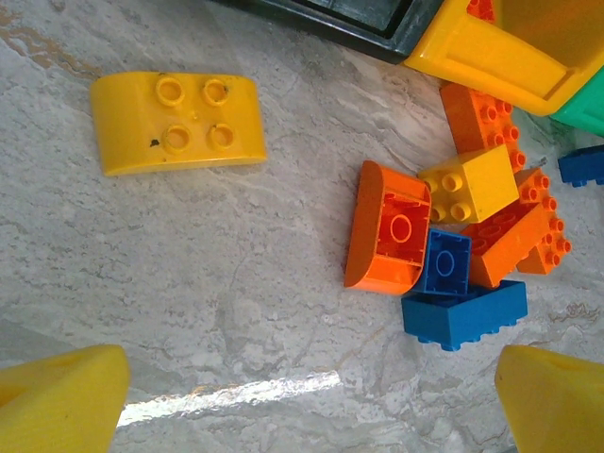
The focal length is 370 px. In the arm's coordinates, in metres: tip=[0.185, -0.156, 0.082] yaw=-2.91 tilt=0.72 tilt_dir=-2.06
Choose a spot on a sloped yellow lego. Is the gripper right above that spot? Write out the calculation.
Sloped yellow lego: at (160, 122)
Where the gripper would land: (226, 321)
Offset right in the picture: about -0.031 m
Offset up in the picture: about 0.073 m
Picture right, in the arm's axes = (cos(yaw), sin(yaw)) = (cos(-2.91), sin(-2.91)) = (-0.973, -0.230)
Picture up, in the arm's axes = (-sin(yaw), cos(yaw)) = (0.230, -0.973)
Move = offset right * picture right + offset up * picture up = -0.031 * (-0.973, -0.230) + 0.073 * (0.230, -0.973) = (0.047, -0.064) m
New position = tip + move = (0.185, -0.156) + (0.047, -0.064) = (0.232, -0.220) m
Length of the move = sqrt(0.047^2 + (-0.064)^2) = 0.079 m
Lined up (within 0.02 m)? 0.079 >= 0.02, so no
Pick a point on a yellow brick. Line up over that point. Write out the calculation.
Yellow brick: at (473, 186)
Where the gripper would land: (226, 321)
Offset right in the picture: about 0.116 m
Offset up in the picture: about 0.062 m
Picture right, in the arm's axes = (cos(yaw), sin(yaw)) = (cos(-2.91), sin(-2.91)) = (-0.973, -0.230)
Picture up, in the arm's axes = (-sin(yaw), cos(yaw)) = (0.230, -0.973)
Move = offset right * picture right + offset up * picture up = 0.116 * (-0.973, -0.230) + 0.062 * (0.230, -0.973) = (-0.099, -0.087) m
New position = tip + move = (0.185, -0.156) + (-0.099, -0.087) = (0.086, -0.243) m
Length of the move = sqrt((-0.099)^2 + (-0.087)^2) = 0.132 m
Lined up already (within 0.02 m)? 0.132 >= 0.02, so no
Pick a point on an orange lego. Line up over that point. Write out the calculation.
Orange lego: at (389, 236)
Where the gripper would land: (226, 321)
Offset right in the picture: about 0.070 m
Offset up in the picture: about 0.036 m
Picture right, in the arm's axes = (cos(yaw), sin(yaw)) = (cos(-2.91), sin(-2.91)) = (-0.973, -0.230)
Picture up, in the arm's axes = (-sin(yaw), cos(yaw)) = (0.230, -0.973)
Move = offset right * picture right + offset up * picture up = 0.070 * (-0.973, -0.230) + 0.036 * (0.230, -0.973) = (-0.060, -0.051) m
New position = tip + move = (0.185, -0.156) + (-0.060, -0.051) = (0.125, -0.207) m
Length of the move = sqrt((-0.060)^2 + (-0.051)^2) = 0.079 m
Lined up already (within 0.02 m)? 0.079 >= 0.02, so no
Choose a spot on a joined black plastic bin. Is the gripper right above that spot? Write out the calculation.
Joined black plastic bin: at (382, 28)
Where the gripper would land: (226, 321)
Offset right in the picture: about 0.054 m
Offset up in the picture: about 0.123 m
Picture right, in the arm's axes = (cos(yaw), sin(yaw)) = (cos(-2.91), sin(-2.91)) = (-0.973, -0.230)
Picture up, in the arm's axes = (-sin(yaw), cos(yaw)) = (0.230, -0.973)
Move = offset right * picture right + offset up * picture up = 0.054 * (-0.973, -0.230) + 0.123 * (0.230, -0.973) = (-0.024, -0.132) m
New position = tip + move = (0.185, -0.156) + (-0.024, -0.132) = (0.161, -0.288) m
Length of the move = sqrt((-0.024)^2 + (-0.132)^2) = 0.134 m
Lined up (within 0.02 m)? 0.134 >= 0.02, so no
